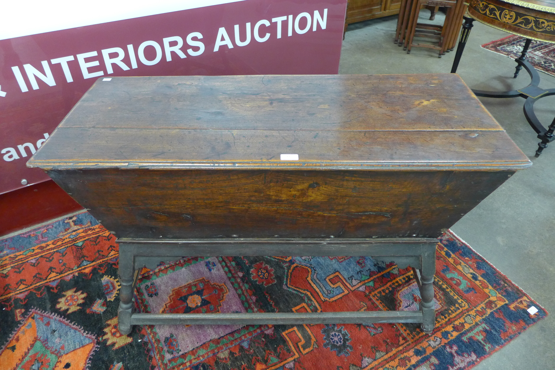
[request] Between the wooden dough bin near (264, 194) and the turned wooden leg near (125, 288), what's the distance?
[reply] Approx. 0.54 m.
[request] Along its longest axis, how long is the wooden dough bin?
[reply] Approx. 1.29 m.
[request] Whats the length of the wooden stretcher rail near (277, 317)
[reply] Approx. 0.86 m.
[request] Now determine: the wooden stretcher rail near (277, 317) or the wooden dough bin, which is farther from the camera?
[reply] The wooden stretcher rail.
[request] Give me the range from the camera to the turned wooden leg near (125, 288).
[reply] Approx. 1.28 m.
